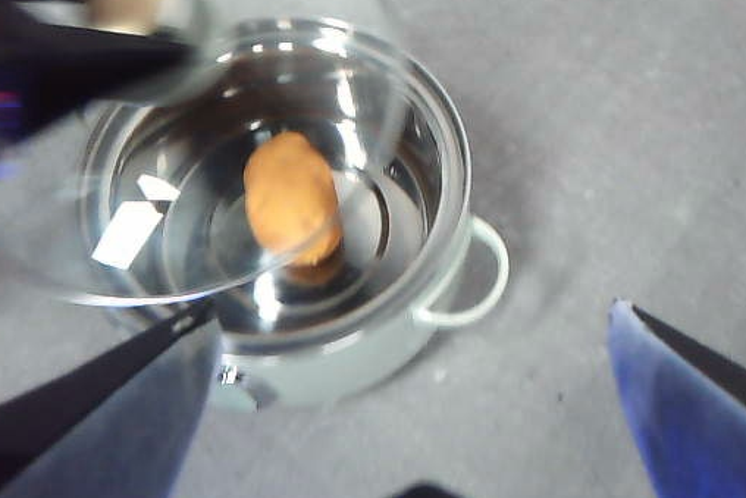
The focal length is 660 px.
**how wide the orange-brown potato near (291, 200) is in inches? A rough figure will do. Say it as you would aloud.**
two inches

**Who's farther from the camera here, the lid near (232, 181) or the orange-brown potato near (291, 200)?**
the lid

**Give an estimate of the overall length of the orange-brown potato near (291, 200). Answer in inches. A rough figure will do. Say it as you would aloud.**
four inches

